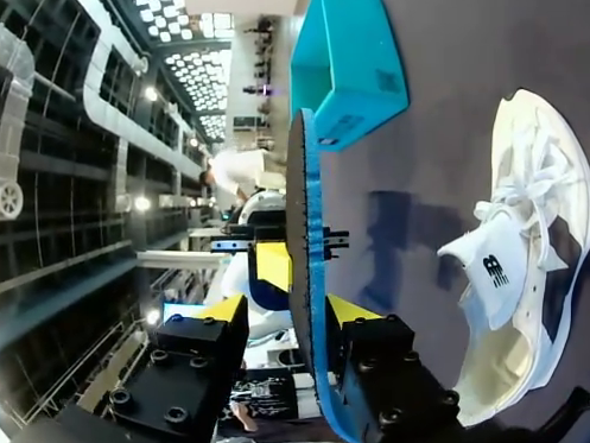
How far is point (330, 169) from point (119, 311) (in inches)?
250.90

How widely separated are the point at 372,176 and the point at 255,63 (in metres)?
7.088

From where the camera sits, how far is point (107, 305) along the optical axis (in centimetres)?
428.1

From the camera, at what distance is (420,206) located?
1.200 ft

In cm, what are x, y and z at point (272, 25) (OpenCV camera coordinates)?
(-56.1, -522.8, 517.2)

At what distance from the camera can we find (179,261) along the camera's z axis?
568.0cm

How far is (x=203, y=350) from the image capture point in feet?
0.229

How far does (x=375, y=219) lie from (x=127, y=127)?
616.9 centimetres

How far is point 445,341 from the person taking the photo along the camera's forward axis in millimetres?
289

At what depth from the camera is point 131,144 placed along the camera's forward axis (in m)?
4.998

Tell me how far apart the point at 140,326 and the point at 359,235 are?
698.6 centimetres

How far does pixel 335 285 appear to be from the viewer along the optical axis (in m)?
0.791

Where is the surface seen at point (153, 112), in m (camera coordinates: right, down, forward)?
(-4.175, -3.175, 6.014)

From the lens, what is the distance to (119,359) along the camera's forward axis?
411.8 centimetres

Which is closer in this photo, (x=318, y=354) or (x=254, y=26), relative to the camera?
(x=318, y=354)

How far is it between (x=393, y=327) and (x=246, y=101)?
759.3cm

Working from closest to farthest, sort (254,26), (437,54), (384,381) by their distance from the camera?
(384,381) → (437,54) → (254,26)

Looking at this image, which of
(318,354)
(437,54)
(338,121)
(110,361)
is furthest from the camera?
(110,361)

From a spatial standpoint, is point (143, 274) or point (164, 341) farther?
point (143, 274)

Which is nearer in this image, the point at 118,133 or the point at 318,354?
the point at 318,354

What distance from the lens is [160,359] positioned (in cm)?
6.3

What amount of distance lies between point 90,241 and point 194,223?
380.6 centimetres

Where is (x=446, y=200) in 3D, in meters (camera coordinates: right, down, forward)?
(0.214, -0.026, 0.305)
